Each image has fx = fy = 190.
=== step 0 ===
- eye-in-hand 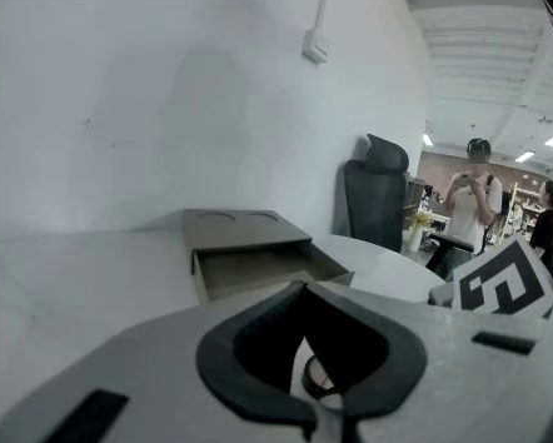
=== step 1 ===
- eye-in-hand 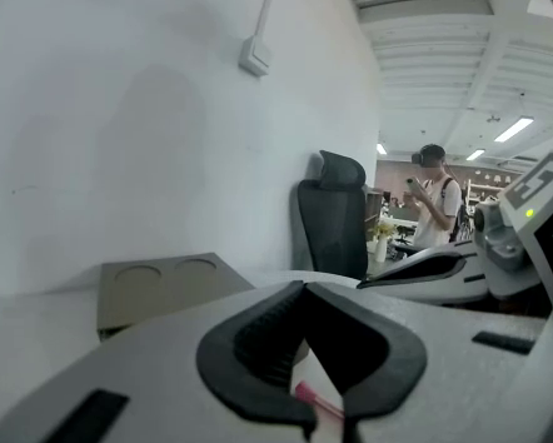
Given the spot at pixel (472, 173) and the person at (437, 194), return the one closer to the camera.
the person at (437, 194)

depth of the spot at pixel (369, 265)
roughly 128.8 centimeters

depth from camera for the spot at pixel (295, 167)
roughly 72.4 centimeters

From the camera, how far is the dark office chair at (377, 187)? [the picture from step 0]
roughly 82.4 centimeters

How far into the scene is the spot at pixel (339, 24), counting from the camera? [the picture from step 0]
roughly 46.2 centimeters

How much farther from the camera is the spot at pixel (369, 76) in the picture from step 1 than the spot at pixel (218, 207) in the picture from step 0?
92.7 centimeters

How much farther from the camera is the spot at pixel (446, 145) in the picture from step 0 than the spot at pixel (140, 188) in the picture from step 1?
407.2 centimeters

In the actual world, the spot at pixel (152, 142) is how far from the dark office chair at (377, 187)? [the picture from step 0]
roughly 89.2 centimeters

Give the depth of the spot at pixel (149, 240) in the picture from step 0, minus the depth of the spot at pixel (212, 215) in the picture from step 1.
-11.2 centimeters

